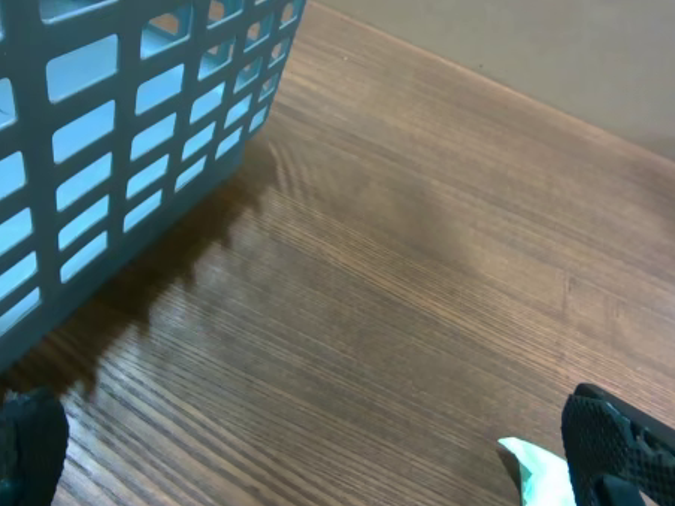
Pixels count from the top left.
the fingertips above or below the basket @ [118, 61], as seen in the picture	Below.
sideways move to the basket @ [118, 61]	Left 6.0 centimeters.
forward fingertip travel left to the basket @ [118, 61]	8.5 centimeters.
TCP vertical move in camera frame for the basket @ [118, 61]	Up.
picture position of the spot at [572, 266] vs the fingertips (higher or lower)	Higher.
